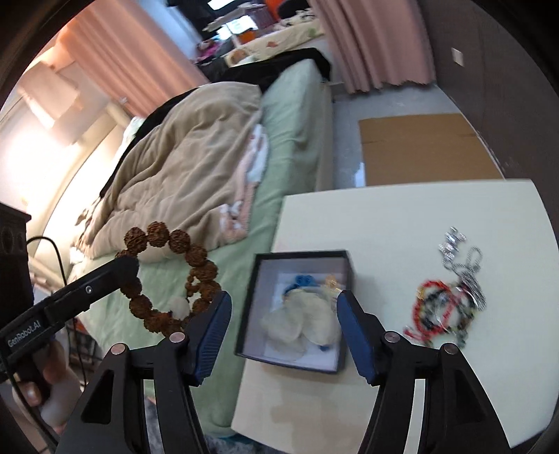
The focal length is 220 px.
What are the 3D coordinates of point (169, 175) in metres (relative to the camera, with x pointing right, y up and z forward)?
(-0.293, 0.169, 0.485)

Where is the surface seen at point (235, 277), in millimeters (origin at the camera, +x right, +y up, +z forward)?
(-73, -58, 325)

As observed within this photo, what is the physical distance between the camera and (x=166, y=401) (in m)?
0.043

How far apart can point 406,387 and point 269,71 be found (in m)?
1.140

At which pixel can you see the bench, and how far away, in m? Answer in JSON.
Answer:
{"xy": [412, 224], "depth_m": 0.236}

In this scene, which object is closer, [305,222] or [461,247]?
[461,247]

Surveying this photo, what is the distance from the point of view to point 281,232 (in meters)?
0.322

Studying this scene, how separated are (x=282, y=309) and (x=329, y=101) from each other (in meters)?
1.198

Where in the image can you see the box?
(344, 265)

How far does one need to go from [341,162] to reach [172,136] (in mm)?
766

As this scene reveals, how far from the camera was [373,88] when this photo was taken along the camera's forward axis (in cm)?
119.6

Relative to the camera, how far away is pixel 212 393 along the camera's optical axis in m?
0.238

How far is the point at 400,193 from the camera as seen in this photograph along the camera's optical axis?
10.37 inches

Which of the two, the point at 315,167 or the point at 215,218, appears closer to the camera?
the point at 215,218

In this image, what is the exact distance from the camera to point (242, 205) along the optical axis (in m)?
0.387

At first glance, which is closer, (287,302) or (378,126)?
(287,302)

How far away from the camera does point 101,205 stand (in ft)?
2.252

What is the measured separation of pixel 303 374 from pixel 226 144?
19.07 inches

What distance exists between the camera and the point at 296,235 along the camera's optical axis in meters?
0.307
